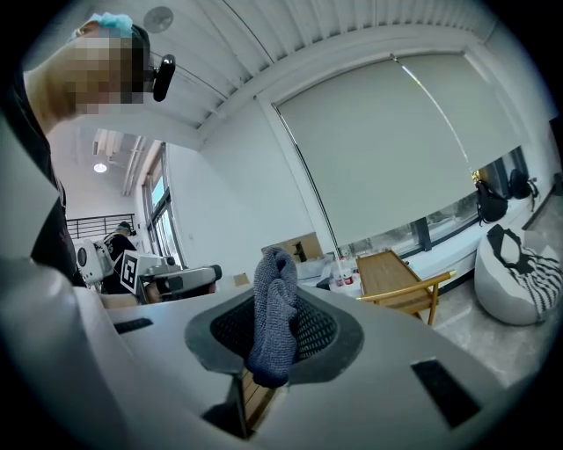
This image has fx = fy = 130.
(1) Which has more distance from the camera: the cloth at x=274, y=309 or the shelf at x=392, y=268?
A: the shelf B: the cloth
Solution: A
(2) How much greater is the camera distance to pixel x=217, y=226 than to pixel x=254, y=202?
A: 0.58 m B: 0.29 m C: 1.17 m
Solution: B
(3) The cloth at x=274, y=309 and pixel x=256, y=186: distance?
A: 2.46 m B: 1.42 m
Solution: B
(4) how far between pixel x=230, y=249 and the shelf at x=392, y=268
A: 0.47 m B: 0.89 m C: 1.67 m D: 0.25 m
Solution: C
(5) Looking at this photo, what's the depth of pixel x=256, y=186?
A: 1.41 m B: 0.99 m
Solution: A
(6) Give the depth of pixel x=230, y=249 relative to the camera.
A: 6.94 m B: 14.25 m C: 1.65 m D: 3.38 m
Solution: C
